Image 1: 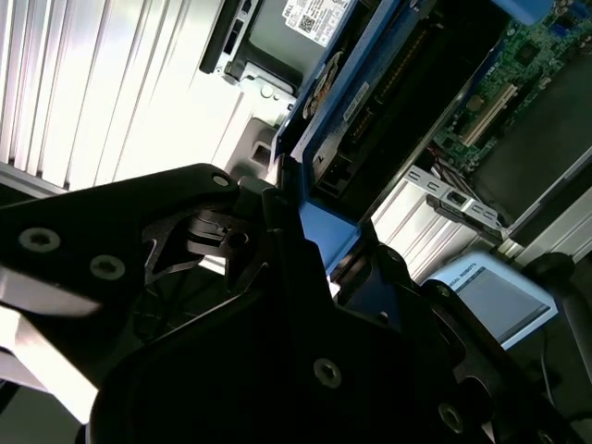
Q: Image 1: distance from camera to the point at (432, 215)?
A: 56.2 cm or so.
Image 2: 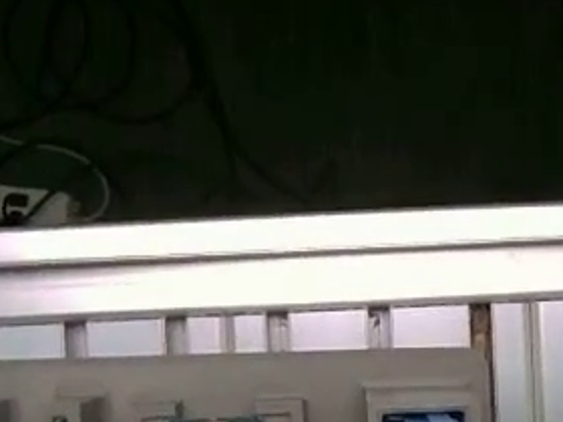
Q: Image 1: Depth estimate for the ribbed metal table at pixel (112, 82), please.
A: About 47.0 cm.
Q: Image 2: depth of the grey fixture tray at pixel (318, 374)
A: 30.2 cm.
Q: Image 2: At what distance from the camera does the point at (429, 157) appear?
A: Around 115.0 cm.
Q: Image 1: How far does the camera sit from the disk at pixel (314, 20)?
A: 28.7 cm, roughly.
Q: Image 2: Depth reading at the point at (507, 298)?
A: About 30.4 cm.
